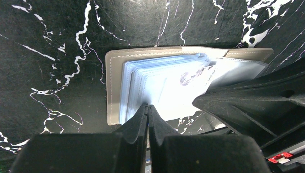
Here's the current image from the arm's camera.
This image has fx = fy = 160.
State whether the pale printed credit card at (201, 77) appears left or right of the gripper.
Right, judging by the image.
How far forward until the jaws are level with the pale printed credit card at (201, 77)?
Something like 0.019m.
